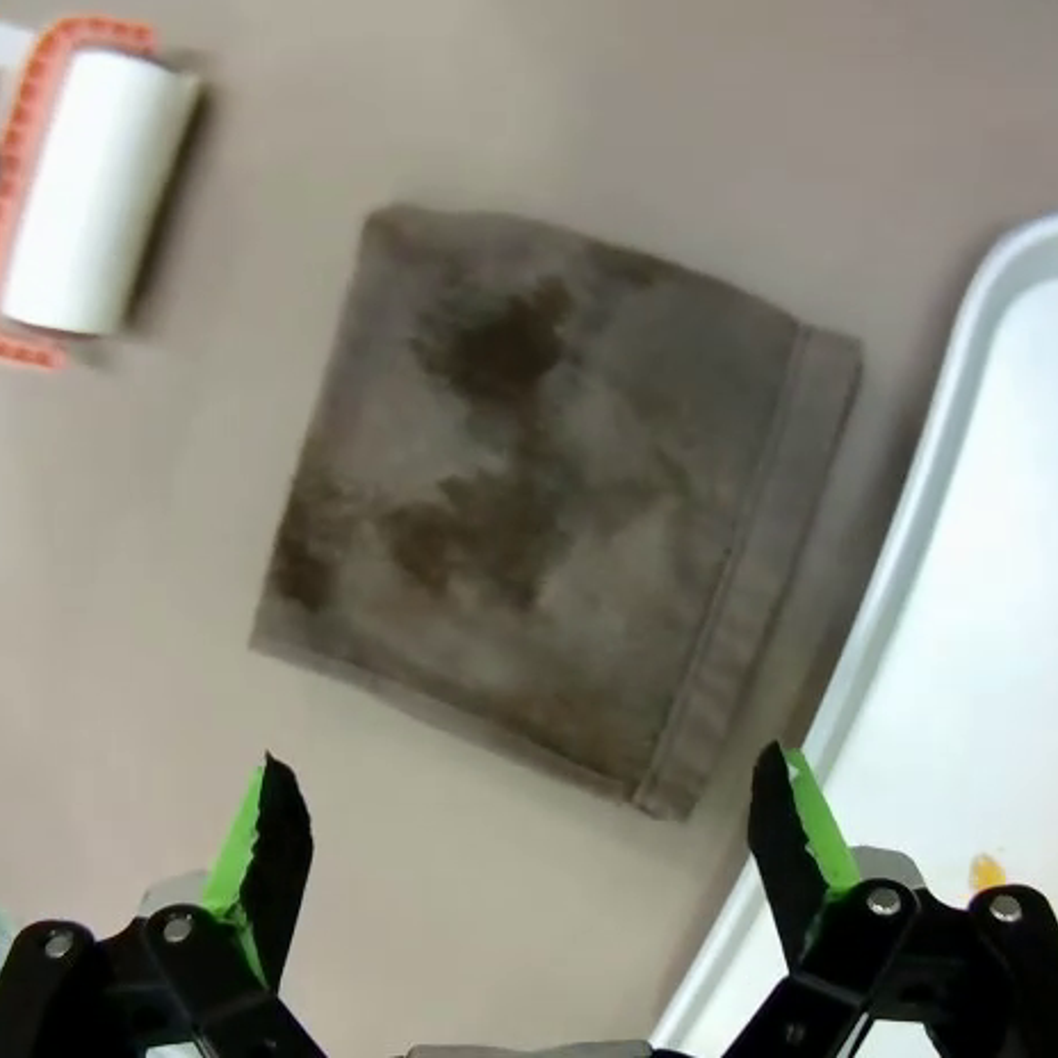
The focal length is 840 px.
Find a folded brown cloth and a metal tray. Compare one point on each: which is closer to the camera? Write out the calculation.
Folded brown cloth: at (541, 500), depth: about 25.6 cm
Metal tray: at (1043, 646), depth: about 22.0 cm
Compare the depths: 22.0 < 25.6
Closer: metal tray
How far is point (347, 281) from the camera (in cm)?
28.2
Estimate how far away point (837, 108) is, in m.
0.228
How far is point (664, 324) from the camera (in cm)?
24.0
